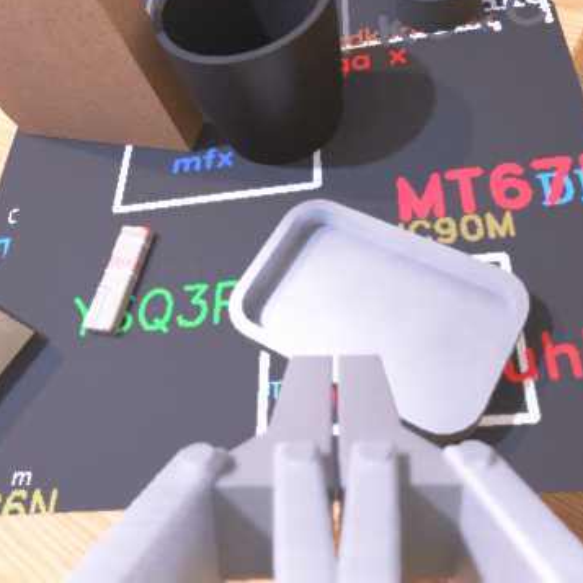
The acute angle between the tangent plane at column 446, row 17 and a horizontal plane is 90°.
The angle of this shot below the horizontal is 60°.
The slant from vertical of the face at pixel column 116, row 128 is 0°.
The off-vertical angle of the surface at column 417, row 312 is 90°.
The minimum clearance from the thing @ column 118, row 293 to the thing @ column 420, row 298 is 0.05 metres.
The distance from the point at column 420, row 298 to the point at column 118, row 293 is 0.13 metres.
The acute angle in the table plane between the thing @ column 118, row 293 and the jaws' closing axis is 79°.
